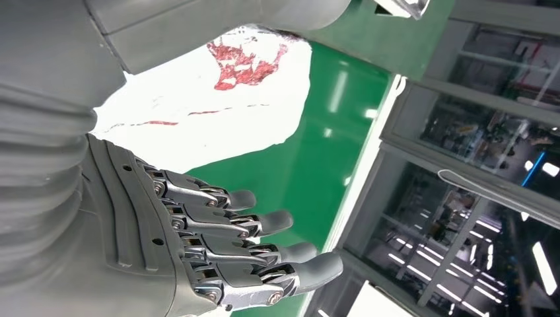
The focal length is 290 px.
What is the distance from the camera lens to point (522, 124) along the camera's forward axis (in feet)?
7.273

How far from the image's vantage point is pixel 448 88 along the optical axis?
2436 mm

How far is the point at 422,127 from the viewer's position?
2.622 meters

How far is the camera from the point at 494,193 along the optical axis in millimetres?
2176

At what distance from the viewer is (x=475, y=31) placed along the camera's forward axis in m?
2.397

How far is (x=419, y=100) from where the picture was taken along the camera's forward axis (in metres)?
2.568

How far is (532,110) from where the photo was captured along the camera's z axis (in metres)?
2.151

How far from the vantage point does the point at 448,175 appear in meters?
2.345
